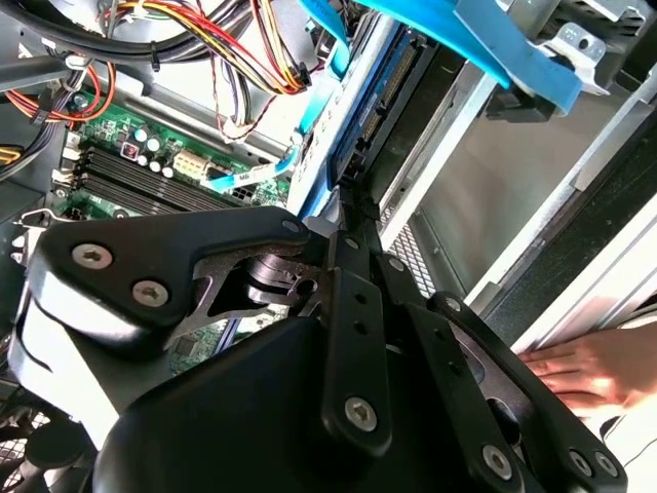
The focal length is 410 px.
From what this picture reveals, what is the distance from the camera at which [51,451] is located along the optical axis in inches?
11.28

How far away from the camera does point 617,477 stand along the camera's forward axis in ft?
0.268

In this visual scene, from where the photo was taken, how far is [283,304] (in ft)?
0.372

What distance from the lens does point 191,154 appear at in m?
0.282

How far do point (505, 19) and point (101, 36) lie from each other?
202 millimetres

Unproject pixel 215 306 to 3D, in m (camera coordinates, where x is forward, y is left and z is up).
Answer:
(0.106, 0.029, -0.016)

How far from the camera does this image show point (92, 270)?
6.9cm

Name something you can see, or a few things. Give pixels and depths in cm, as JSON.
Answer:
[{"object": "disk", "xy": [335, 123], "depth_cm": 15.1}]

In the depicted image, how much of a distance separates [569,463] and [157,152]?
0.944ft

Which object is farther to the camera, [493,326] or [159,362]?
[493,326]

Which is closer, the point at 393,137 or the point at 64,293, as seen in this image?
the point at 64,293

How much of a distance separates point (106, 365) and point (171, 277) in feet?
0.060

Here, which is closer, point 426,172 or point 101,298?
point 101,298

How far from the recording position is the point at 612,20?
11.6cm

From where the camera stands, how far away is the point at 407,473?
0.065 m

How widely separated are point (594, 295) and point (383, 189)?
32.1 cm

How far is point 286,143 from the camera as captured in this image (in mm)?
300

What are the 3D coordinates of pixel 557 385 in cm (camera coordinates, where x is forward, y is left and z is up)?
(36.4, -20.9, -12.8)
